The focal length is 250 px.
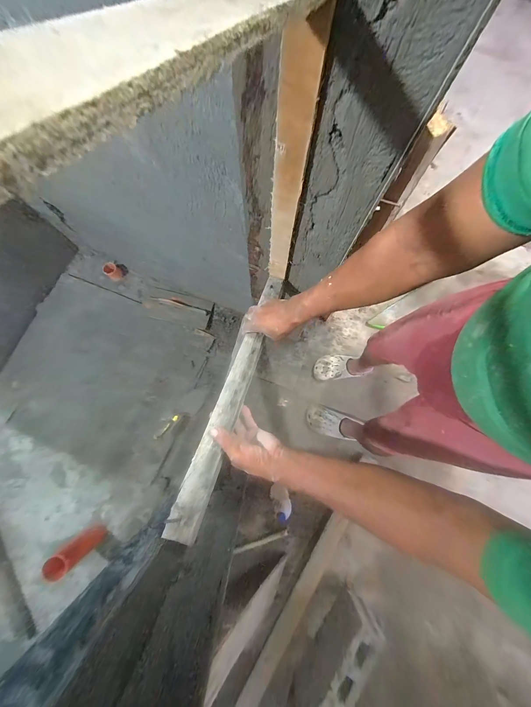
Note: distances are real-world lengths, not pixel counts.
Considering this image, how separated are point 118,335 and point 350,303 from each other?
3.933ft

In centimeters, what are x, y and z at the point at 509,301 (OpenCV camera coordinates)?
(27.2, -5.8, 28.4)

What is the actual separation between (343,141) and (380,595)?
5.888 ft

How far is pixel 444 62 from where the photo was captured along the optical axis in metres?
0.216

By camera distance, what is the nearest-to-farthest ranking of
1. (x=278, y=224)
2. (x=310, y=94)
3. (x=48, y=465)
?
(x=310, y=94)
(x=278, y=224)
(x=48, y=465)

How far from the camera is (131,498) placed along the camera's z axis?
1.164m

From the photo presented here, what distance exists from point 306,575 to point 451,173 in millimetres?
2492

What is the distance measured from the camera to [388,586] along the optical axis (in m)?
1.316

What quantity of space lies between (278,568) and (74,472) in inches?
40.73

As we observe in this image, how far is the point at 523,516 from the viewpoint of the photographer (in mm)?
1022

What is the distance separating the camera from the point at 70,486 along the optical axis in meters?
1.174

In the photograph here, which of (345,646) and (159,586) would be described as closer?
(159,586)

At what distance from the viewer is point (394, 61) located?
0.229 metres

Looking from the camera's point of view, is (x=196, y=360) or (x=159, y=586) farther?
(x=196, y=360)

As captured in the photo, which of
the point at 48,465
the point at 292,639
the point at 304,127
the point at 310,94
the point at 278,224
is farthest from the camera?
the point at 48,465

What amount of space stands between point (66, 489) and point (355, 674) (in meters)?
1.361

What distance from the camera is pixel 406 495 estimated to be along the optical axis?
0.334 m

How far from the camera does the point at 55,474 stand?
3.886 feet

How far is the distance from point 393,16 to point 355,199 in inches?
6.86

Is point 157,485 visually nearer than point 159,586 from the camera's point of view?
No

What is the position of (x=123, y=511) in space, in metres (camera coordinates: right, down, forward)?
(-0.641, 0.712, 1.149)

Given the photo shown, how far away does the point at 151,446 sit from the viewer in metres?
1.191

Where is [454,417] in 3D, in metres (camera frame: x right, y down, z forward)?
(0.388, 0.132, 0.523)
